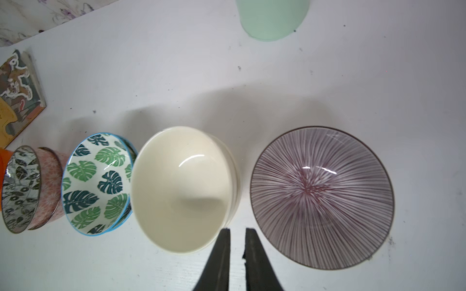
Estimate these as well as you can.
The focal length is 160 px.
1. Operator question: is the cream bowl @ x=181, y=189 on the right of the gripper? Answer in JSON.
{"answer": false}
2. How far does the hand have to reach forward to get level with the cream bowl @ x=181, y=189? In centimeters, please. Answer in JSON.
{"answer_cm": 9.9}
